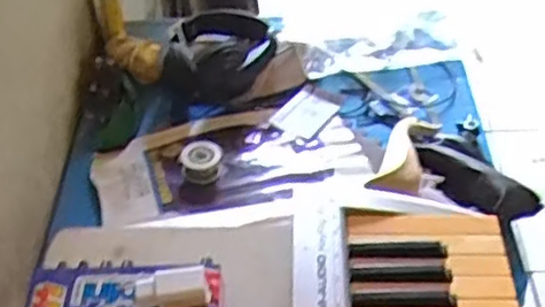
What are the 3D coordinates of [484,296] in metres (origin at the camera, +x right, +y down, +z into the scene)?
(0.176, 0.118, 0.629)

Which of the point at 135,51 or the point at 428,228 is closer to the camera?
the point at 428,228

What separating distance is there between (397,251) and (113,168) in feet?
1.606

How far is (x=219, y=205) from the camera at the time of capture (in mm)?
946

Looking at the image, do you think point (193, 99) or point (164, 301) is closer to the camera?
point (164, 301)

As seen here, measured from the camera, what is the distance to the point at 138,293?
2.091 ft

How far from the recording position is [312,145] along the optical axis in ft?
3.429

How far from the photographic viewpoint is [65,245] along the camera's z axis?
2.453ft

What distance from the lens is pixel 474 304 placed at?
24.53 inches

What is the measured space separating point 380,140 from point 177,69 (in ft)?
0.994

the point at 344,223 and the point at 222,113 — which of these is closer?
the point at 344,223

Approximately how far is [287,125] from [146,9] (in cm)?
55.6

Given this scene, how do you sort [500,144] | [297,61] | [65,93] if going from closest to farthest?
1. [65,93]
2. [297,61]
3. [500,144]

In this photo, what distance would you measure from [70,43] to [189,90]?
0.189 m

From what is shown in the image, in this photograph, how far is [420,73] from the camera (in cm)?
113.5

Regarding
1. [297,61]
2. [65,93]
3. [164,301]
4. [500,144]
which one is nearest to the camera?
[164,301]

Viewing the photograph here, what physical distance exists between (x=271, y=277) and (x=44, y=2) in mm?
539

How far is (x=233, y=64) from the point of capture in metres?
1.082

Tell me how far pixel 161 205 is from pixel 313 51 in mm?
358

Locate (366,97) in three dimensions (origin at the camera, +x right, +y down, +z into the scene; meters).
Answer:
(0.138, -0.082, 1.109)

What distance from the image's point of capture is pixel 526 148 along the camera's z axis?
162.3 cm

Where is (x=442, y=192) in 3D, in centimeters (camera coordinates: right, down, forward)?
(21.0, 4.8, 93.7)

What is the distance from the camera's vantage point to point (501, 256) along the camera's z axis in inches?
25.65
